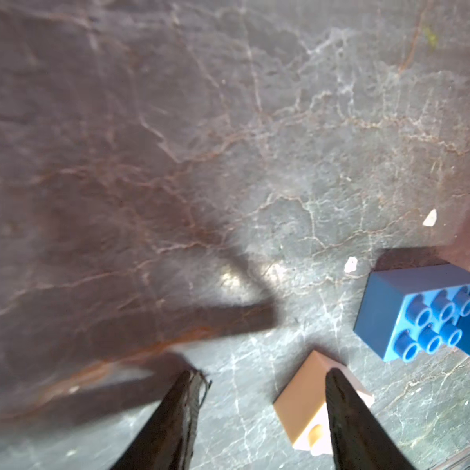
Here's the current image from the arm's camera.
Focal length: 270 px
(1) What lateral correction lines the TCP up with the small blue brick near <416, 300> (cm)? Reply in plain English.
Solution: The horizontal offset in the image from the tool tip to the small blue brick near <416, 300> is 6.5cm to the right.
(2) How far forward along the approach axis does the small blue brick near <416, 300> sit relative to the gripper's fingertips (cm)? Reply in plain English.
Solution: Along the tool axis, the small blue brick near <416, 300> sits beyond the tool tip by 2.4cm.
